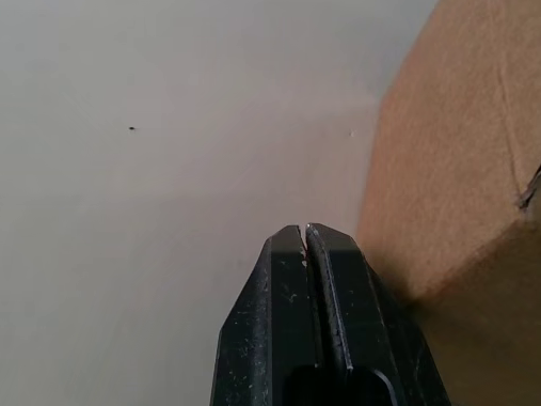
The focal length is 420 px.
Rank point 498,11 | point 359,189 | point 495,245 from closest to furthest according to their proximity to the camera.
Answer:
1. point 495,245
2. point 498,11
3. point 359,189

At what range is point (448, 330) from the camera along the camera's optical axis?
7.2 cm

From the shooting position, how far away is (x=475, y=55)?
0.273 feet

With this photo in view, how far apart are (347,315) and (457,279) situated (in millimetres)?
17

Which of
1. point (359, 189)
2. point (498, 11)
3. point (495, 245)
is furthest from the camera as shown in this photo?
point (359, 189)

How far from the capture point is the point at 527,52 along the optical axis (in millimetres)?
67

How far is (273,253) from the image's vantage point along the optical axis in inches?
2.93

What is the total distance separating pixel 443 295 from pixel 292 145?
7.2cm

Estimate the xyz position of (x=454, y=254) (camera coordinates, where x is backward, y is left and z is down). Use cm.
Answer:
(-6.4, -2.8, 0.8)

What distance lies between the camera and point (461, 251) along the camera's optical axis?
0.062 m

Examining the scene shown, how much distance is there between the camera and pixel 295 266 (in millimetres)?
72

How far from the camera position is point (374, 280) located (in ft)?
0.229

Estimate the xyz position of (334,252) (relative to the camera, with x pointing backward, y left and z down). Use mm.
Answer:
(-75, -11, 9)

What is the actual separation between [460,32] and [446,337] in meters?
0.066

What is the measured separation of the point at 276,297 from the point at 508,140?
0.041 meters

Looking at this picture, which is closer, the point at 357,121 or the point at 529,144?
the point at 529,144

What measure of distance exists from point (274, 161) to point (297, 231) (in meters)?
0.042

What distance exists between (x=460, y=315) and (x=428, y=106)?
1.89 inches

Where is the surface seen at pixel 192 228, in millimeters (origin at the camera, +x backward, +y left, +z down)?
(-110, 21, 7)

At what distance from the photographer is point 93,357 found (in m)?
0.092

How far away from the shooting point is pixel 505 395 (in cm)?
8.3

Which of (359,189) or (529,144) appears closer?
(529,144)

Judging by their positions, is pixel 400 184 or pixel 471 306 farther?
pixel 400 184
